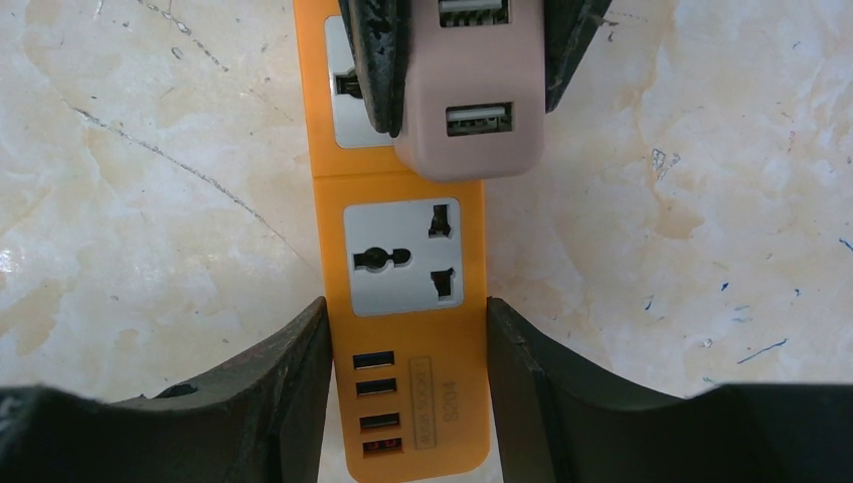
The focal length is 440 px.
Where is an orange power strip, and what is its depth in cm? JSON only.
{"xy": [400, 223], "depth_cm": 12.5}
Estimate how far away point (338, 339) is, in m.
0.129
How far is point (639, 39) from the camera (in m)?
0.154
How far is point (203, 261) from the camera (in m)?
0.152
